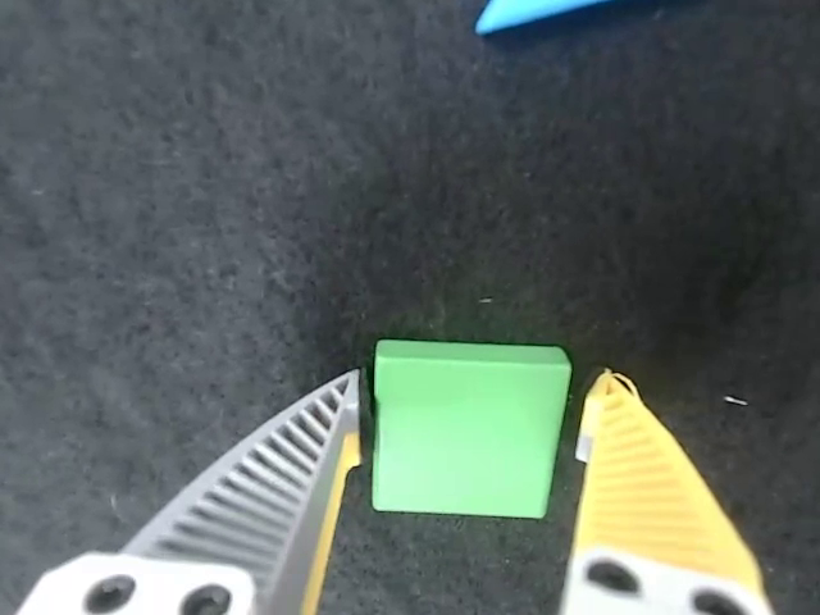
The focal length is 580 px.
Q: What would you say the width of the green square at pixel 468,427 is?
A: Just about 1.3 in.
